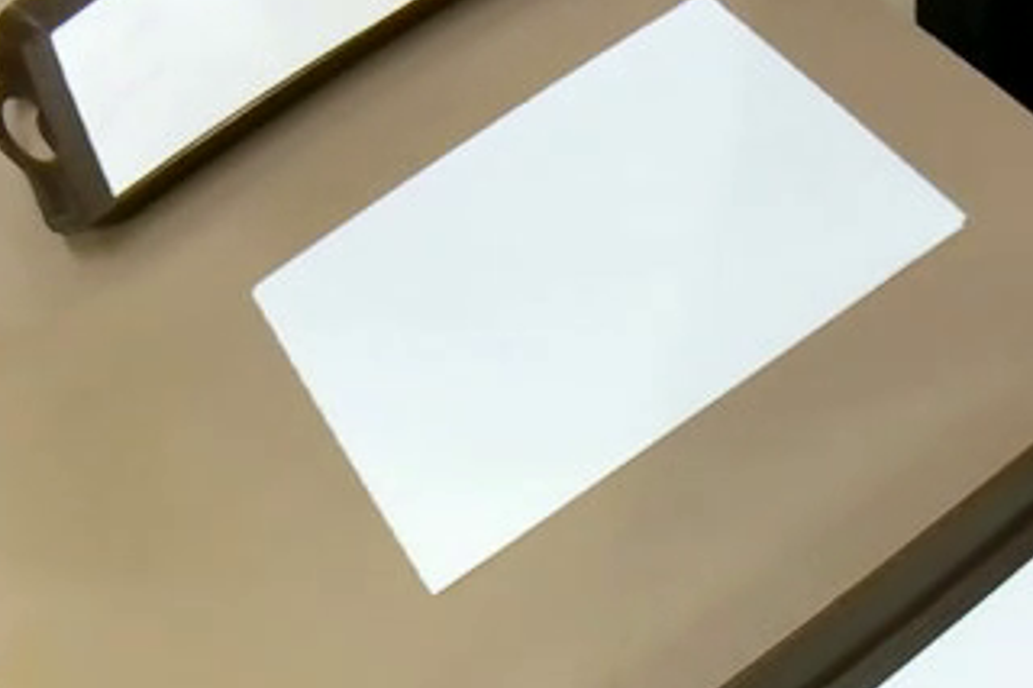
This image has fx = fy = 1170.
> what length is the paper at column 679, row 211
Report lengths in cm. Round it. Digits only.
30
